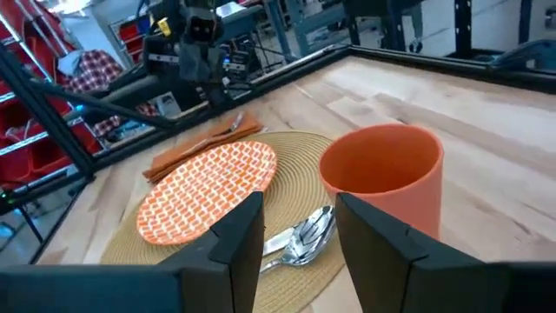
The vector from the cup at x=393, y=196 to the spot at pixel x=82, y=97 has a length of 0.777m.
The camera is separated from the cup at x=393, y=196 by 0.158m.
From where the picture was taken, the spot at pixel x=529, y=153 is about 0.269m away.
